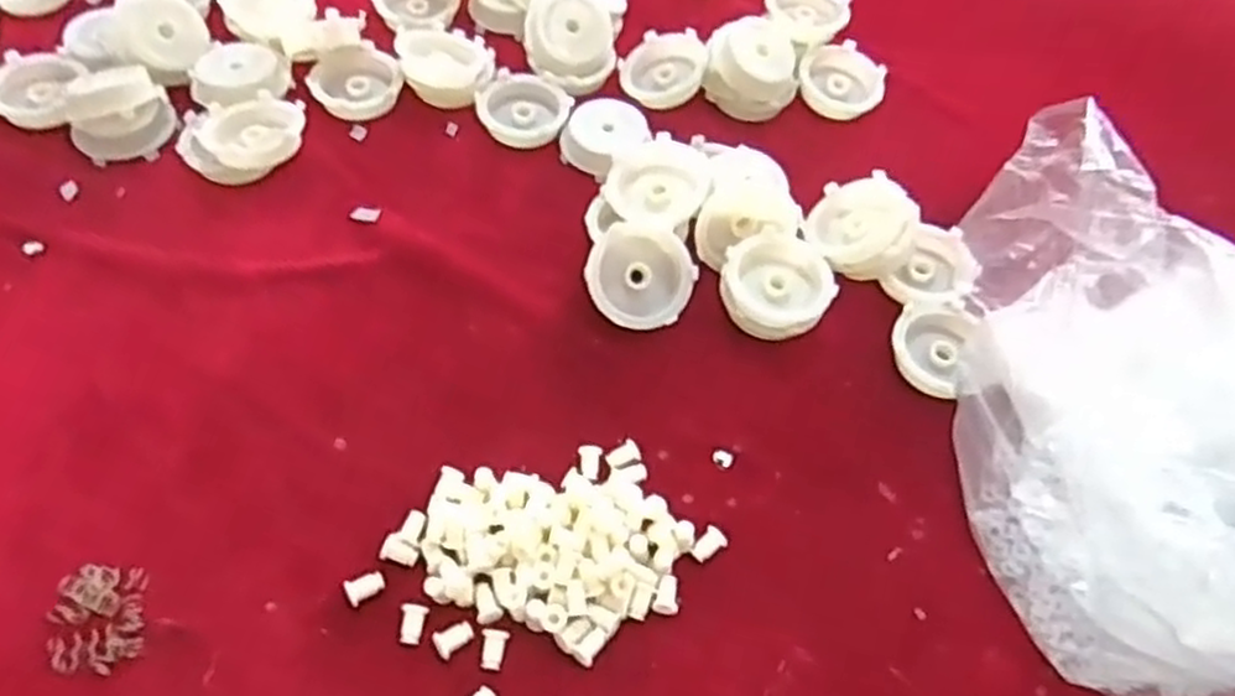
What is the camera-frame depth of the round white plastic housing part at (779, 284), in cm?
49.3
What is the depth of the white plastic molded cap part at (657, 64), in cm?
60.1
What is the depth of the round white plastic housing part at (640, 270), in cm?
49.3
